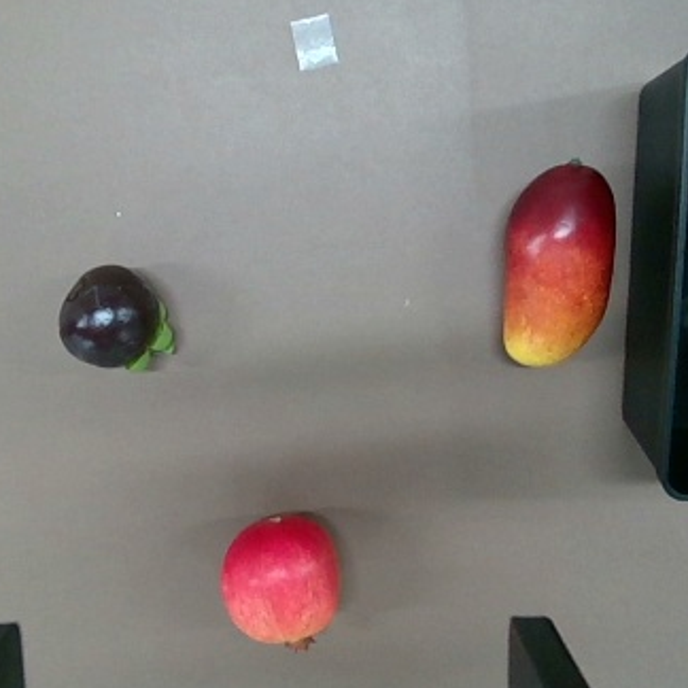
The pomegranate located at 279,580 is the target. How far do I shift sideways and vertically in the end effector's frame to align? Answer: To center the pomegranate located at 279,580 on the tool axis, the gripper moves 0.017 metres to the left and 0.119 metres down.
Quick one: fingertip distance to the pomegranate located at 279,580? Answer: The separation between the fingertips and the pomegranate located at 279,580 measures 0.343 metres.
